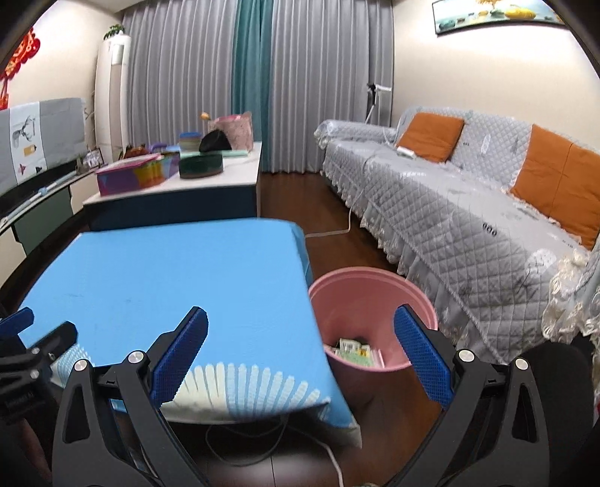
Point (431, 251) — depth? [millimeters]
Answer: It's about 634 millimeters away.
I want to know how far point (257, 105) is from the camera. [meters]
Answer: 1.924 meters, roughly.
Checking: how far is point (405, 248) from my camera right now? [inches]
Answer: Roughly 30.7 inches from the viewpoint.
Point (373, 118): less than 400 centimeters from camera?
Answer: Yes
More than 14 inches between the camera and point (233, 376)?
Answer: No
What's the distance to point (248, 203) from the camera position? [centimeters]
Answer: I'd say 58.0 centimeters.
